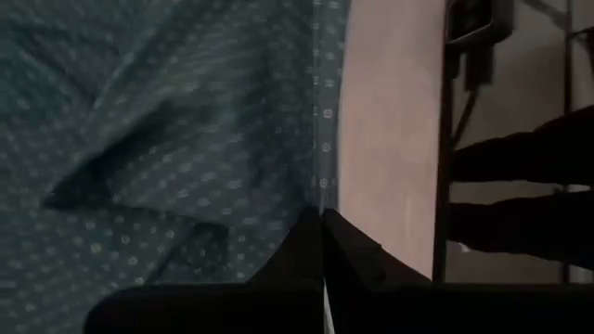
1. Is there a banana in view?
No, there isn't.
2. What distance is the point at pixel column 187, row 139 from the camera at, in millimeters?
173 mm
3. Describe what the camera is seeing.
A dark bluish-green cloth with pale dots lies in folds across the left side of the view. Next to it is a pale pinkish strip with a dark edge, and further right are a cable and some dark shapes over a lighter area. Black gripper parts reach in from the bottom, and the picture is dim and blurry.
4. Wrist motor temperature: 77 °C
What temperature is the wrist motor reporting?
The wrist motor is reporting 77 °C.
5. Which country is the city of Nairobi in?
Nairobi is in Kenya.
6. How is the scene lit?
Dimly; it's quite dark.
